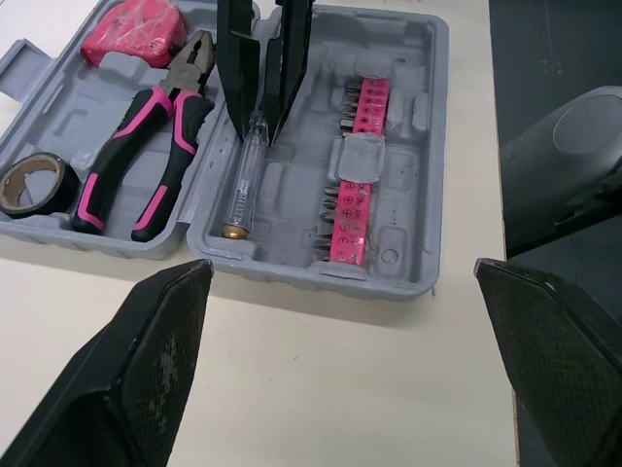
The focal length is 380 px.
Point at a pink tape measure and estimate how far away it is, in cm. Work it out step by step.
Position in the image: (131, 34)
Endpoints: (89, 34), (186, 34)
Apparent span = 186 - 89 = 97 px
Actual span ≈ 6.4 cm
Distance = focal length × actual span / apparent span = 380 × 6.4 / 97 = 25.1 cm
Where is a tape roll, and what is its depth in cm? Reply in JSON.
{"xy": [30, 185], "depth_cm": 20.8}
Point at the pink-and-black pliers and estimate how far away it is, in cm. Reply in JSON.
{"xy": [121, 152], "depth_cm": 21.2}
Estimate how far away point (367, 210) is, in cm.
19.2
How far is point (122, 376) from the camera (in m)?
0.055
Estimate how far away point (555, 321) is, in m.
0.070
